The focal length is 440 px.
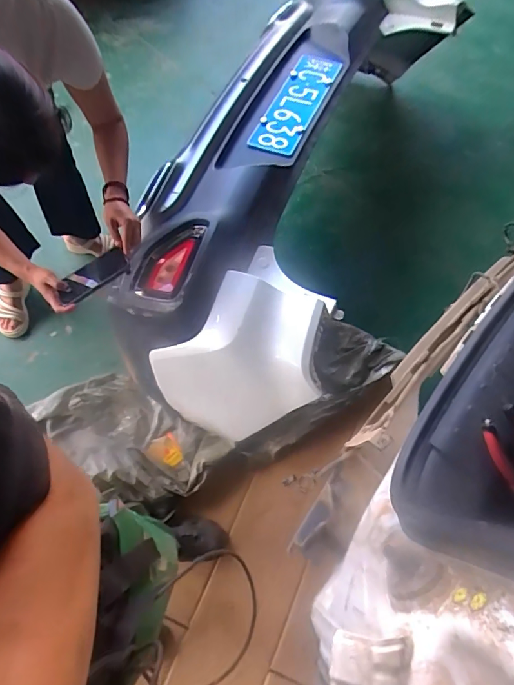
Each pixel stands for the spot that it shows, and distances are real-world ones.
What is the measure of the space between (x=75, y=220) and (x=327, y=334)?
90.9 centimetres

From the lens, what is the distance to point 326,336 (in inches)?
56.59

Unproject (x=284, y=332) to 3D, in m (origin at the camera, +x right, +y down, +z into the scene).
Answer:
(0.061, -0.021, 0.951)

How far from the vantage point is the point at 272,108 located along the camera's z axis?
1.211 metres

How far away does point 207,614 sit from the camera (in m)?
1.220

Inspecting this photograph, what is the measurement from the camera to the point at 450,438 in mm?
604

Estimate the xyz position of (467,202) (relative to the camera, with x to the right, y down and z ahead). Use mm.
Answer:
(801, -529, 1641)

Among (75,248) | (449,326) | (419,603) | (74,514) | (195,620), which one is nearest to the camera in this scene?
(74,514)

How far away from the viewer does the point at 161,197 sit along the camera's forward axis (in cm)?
117.1

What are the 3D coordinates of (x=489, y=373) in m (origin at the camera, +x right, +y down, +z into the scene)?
(0.347, 0.047, 0.640)

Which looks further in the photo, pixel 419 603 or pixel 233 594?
pixel 233 594

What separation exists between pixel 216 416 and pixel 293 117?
83.9 cm

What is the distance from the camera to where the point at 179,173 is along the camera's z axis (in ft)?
3.854

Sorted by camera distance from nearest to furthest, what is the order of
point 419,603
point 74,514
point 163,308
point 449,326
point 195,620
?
point 74,514 < point 419,603 < point 449,326 < point 163,308 < point 195,620

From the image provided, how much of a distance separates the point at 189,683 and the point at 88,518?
121.5cm

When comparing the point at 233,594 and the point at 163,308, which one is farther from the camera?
the point at 233,594

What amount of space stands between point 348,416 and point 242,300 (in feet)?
1.542

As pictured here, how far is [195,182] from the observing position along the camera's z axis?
1.114 metres

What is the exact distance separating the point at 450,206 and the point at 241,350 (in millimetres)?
1166

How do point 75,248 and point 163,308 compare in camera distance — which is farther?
point 75,248

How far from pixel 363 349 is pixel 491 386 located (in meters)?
0.770

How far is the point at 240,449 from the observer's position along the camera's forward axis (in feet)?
4.372

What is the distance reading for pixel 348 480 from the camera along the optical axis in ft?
2.566
